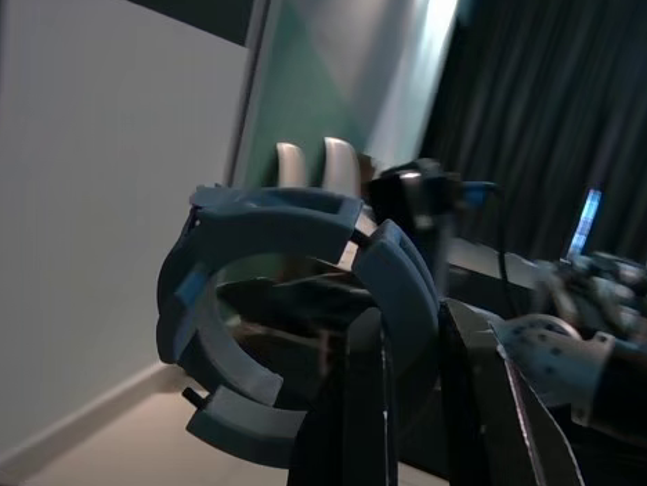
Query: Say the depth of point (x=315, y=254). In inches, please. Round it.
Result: 4 in
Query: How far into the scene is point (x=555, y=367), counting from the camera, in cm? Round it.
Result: 31 cm
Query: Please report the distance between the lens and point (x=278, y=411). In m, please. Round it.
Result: 0.12 m
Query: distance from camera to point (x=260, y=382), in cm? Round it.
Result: 13 cm
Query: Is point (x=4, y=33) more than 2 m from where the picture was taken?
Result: No
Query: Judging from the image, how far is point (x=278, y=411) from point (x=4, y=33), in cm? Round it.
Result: 88 cm
